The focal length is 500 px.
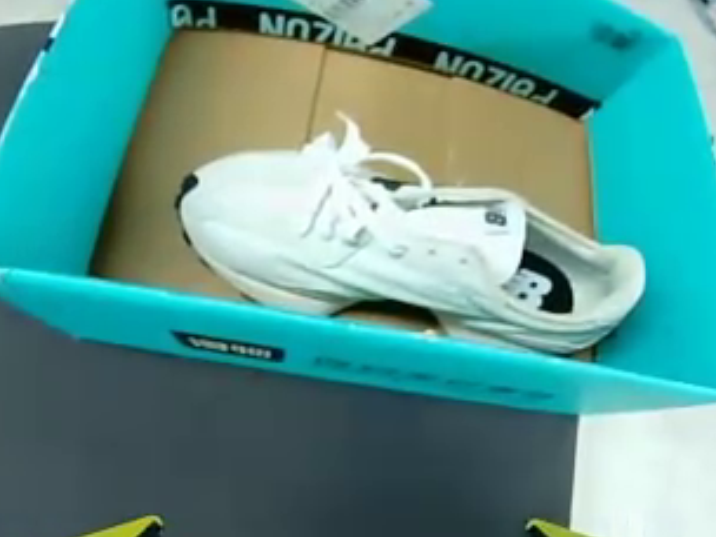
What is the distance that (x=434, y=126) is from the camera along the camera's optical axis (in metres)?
0.405

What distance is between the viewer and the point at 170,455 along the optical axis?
29.6cm

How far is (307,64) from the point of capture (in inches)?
15.86

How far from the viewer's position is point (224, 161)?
0.307m

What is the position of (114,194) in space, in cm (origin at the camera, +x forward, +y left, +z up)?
(34.0, 18.0, 6.1)

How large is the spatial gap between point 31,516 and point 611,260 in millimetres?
422

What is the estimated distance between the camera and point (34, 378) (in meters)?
0.294

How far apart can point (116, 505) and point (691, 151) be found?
466mm

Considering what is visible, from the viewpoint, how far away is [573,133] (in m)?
0.434

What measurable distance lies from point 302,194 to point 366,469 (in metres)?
0.184

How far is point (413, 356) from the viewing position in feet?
0.707

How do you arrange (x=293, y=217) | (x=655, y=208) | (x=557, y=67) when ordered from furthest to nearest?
(x=557, y=67), (x=655, y=208), (x=293, y=217)

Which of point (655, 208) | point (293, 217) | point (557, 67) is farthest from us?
point (557, 67)

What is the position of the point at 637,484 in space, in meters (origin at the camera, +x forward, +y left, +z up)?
(1.150, -0.798, -0.573)

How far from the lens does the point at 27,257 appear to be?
0.733ft

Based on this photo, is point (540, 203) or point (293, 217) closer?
point (293, 217)

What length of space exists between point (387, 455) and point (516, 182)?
244mm

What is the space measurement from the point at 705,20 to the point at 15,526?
3.185 m

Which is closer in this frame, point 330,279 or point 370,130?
point 330,279

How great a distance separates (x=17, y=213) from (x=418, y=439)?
0.941 feet

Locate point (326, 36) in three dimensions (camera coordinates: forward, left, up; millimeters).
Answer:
(399, 26, 202)

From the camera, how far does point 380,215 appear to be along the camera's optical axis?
0.877 ft

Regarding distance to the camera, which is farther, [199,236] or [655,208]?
[655,208]
